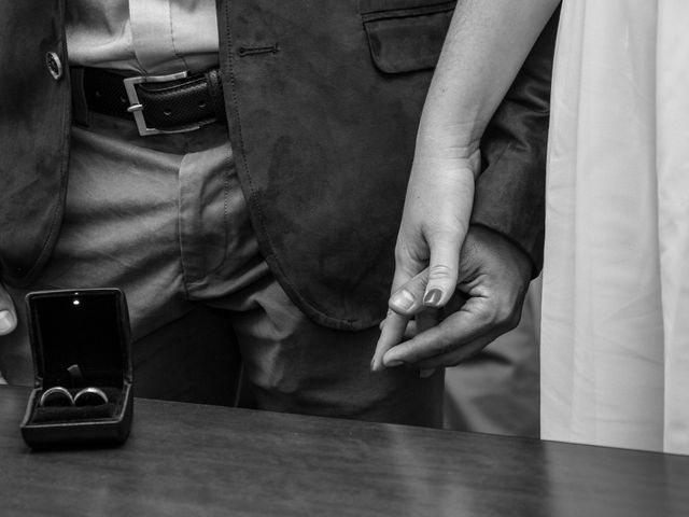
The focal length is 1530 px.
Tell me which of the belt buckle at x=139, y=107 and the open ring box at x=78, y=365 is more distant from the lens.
The belt buckle is deeper.
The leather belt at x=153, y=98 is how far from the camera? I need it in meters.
1.153 m.
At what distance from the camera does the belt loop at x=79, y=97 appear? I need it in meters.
The belt loop at x=79, y=97 sits about 1.187 m away.
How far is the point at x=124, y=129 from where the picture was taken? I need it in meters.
Around 1.195 m.
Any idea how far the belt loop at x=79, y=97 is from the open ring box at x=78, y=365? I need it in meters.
It comes to 0.321 m.
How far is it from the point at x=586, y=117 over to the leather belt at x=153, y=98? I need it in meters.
0.348 m
